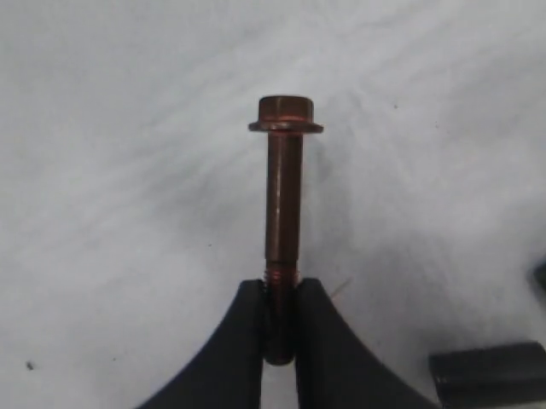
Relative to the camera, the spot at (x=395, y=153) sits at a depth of 13.2cm.
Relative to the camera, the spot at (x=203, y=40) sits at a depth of 13.5cm.
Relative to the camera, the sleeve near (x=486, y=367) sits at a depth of 13.2cm.
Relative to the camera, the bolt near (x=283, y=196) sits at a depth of 10.8cm.
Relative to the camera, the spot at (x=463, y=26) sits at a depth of 12.1cm.
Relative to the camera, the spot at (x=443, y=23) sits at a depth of 12.2cm.
